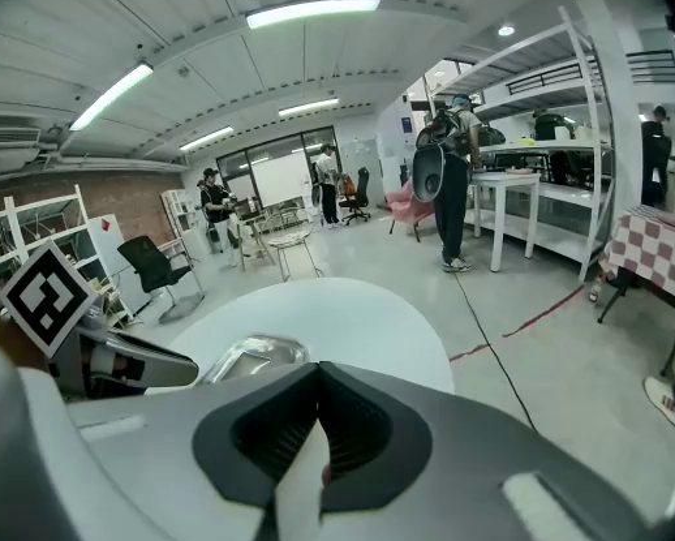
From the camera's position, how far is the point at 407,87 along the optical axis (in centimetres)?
302.5

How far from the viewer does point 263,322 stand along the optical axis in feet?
1.184

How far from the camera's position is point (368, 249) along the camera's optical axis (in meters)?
2.386

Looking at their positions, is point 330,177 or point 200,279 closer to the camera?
point 200,279

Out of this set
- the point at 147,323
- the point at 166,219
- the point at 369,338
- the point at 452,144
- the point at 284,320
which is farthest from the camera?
the point at 166,219

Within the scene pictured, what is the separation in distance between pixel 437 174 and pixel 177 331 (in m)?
2.603

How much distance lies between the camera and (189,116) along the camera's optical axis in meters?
2.282

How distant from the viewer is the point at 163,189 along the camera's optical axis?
327.4cm

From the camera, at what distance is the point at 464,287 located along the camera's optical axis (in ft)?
4.384

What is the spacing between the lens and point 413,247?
2171 millimetres

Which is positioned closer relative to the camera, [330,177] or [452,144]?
[452,144]

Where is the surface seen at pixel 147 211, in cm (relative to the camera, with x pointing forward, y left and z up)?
(285.3, 378.4, 116.5)

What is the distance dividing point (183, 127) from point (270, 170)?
2016mm

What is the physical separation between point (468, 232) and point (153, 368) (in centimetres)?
276.5

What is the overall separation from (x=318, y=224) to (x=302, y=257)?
74.47 inches

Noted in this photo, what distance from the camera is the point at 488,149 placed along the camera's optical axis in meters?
1.517

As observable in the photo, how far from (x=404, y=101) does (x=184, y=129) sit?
4.863 metres

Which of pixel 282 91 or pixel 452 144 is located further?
pixel 282 91

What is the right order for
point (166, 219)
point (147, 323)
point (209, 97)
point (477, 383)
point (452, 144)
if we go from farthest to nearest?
point (166, 219)
point (209, 97)
point (147, 323)
point (452, 144)
point (477, 383)

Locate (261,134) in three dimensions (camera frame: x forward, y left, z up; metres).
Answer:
(3.808, 1.727, 3.154)

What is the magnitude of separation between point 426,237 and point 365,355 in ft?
7.921

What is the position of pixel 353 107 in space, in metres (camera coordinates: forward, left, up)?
(3.871, -0.451, 3.857)

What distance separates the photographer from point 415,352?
0.775 feet
